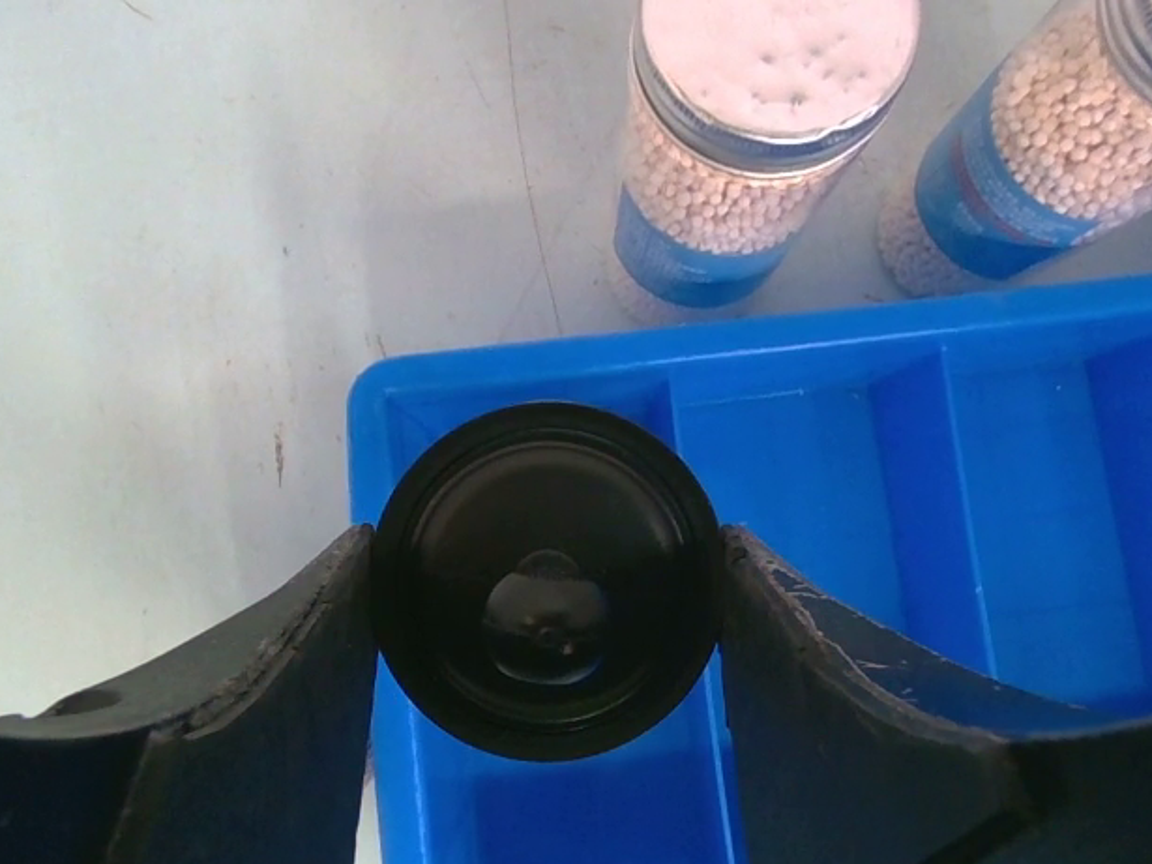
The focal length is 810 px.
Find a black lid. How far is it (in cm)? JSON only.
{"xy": [544, 553], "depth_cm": 13.3}
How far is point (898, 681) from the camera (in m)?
0.079
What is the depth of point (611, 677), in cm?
13.6
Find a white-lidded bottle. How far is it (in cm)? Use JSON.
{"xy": [765, 75], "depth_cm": 15.8}
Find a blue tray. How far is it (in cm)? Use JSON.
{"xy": [1040, 467], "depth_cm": 29.4}
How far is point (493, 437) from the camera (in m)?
0.136
